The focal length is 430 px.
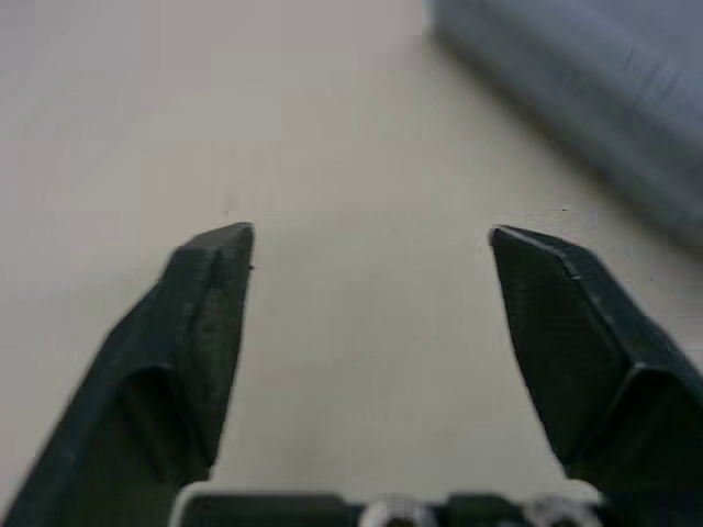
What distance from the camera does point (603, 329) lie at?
61 mm

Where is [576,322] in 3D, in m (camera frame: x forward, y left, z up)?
(0.066, -0.035, -0.009)

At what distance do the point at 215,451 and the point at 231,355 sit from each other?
0.053 feet

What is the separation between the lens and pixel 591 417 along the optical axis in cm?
6.3

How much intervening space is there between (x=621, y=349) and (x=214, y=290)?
0.06m

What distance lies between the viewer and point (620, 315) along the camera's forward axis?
62 millimetres

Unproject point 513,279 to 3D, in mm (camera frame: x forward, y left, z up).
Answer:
(89, -33, -3)

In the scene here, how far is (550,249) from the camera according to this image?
0.07 metres

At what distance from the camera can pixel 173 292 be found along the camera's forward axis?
6.4 centimetres

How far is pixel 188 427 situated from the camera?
6.3 cm

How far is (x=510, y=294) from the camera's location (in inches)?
3.62

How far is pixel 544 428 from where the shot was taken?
0.08 meters

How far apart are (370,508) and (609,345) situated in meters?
0.04

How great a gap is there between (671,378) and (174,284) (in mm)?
70

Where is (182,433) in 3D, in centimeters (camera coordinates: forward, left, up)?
(6.4, 2.5, -2.5)

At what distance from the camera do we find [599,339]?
2.41 inches
